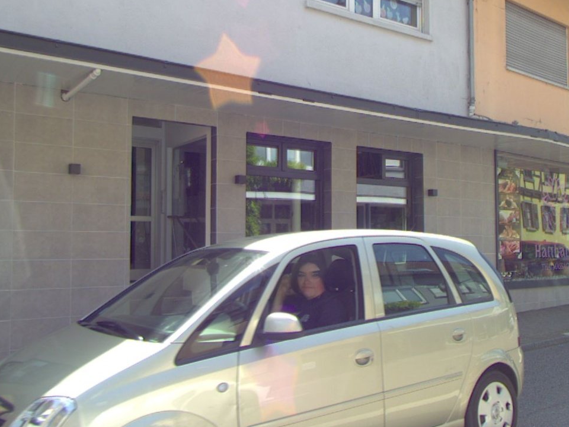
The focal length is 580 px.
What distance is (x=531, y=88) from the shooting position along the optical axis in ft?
38.5

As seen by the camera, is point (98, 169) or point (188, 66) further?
point (98, 169)

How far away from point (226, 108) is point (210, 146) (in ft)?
1.68

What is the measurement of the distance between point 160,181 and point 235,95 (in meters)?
2.10

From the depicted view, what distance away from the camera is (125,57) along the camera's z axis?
551cm

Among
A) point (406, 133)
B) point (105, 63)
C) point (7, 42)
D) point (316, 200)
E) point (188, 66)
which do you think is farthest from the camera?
point (406, 133)

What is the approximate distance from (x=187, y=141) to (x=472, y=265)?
5.64 metres

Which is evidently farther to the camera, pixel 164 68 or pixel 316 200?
pixel 316 200

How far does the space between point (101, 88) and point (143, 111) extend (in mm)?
553

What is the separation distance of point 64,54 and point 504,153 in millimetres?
9069

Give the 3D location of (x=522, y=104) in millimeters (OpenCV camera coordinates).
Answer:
(4640, -2045, 11500)

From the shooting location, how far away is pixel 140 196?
9.98 m

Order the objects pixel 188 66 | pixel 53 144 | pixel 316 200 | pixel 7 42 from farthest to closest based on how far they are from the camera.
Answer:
pixel 316 200, pixel 53 144, pixel 188 66, pixel 7 42

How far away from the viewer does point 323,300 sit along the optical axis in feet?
13.9

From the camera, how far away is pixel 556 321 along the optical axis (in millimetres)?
9933

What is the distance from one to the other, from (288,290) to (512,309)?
208 cm

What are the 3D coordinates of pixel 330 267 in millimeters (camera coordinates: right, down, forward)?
(300, 340, 3853)

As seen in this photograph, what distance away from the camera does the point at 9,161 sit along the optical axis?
608 centimetres

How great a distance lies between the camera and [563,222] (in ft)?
49.9

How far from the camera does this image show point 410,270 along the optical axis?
3.97 meters

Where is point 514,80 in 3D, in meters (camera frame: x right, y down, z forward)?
(4.43, -2.46, 11.34)

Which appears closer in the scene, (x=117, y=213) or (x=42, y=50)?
(x=42, y=50)

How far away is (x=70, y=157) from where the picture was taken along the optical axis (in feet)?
21.0
